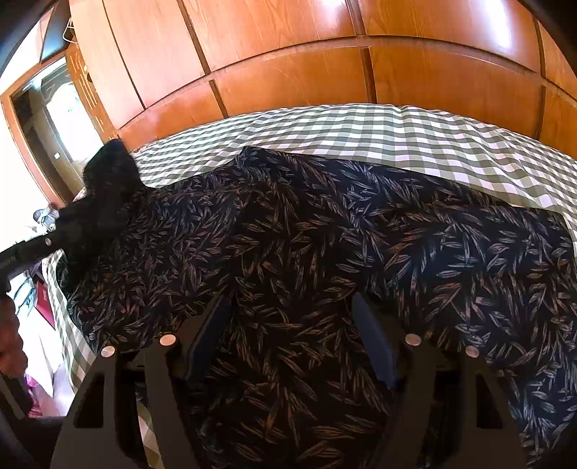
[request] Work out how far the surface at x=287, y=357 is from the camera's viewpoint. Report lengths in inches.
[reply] 3.9in
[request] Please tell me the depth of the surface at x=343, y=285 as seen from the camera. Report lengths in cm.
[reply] 12.2cm
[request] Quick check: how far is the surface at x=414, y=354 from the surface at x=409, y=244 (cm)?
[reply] 8.0cm
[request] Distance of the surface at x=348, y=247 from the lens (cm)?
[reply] 13.9cm
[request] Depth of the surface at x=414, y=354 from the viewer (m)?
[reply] 0.060m
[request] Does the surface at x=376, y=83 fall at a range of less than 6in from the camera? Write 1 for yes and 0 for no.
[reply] 0
